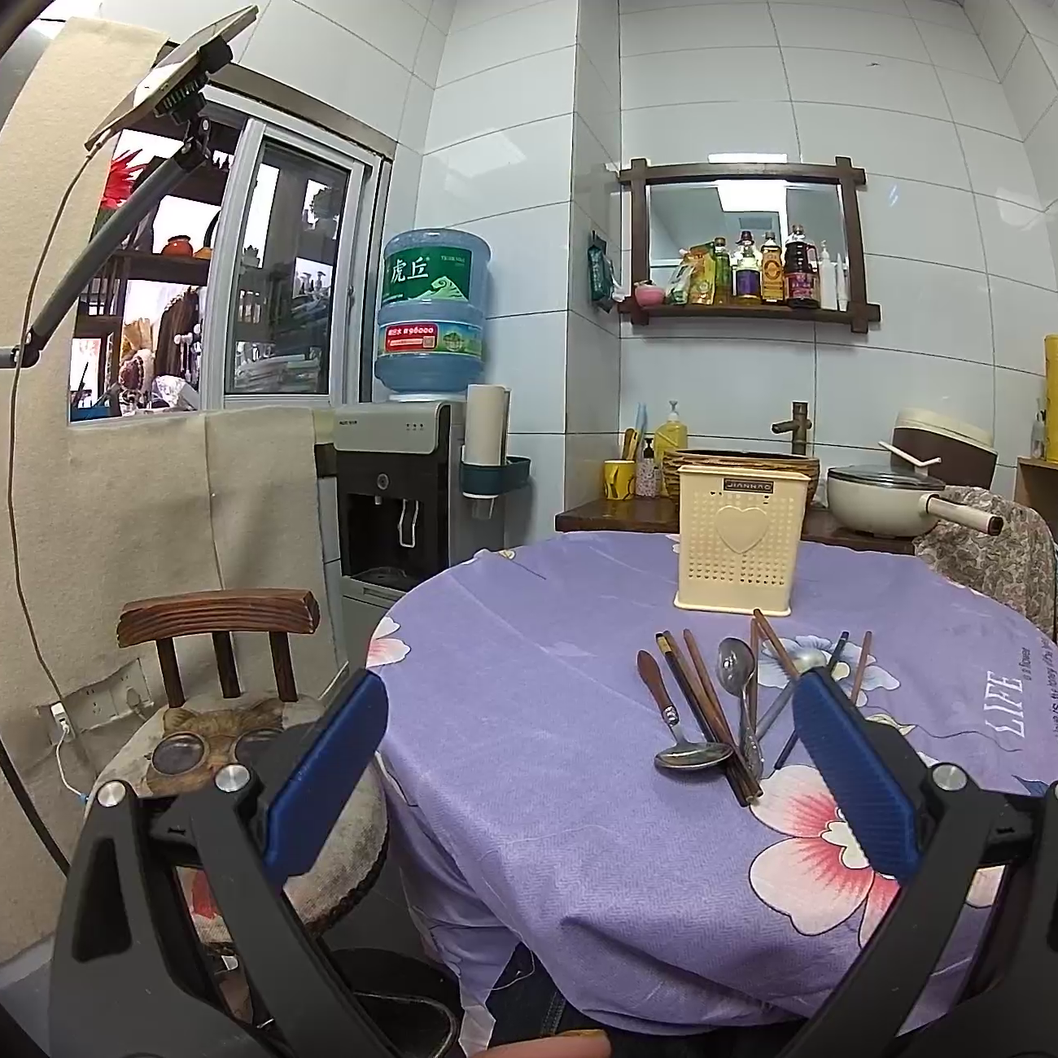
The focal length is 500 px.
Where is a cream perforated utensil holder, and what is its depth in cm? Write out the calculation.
Location: (739, 519)
Edge pixels: (680, 536), (798, 545)
Span in pixels = sqrt((798 - 680)^2 + (545 - 536)^2) = 118 px
True span: about 13.0 cm
Distance from the camera = focal length * true span / span in pixels = 500 * 13.0 / 118 = 55.1 cm
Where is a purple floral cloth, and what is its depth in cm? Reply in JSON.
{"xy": [671, 909], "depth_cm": 17.1}
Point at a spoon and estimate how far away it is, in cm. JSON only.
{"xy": [734, 655], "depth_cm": 37.9}
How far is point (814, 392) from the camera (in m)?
1.306
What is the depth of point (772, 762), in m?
0.273
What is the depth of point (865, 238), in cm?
114.6
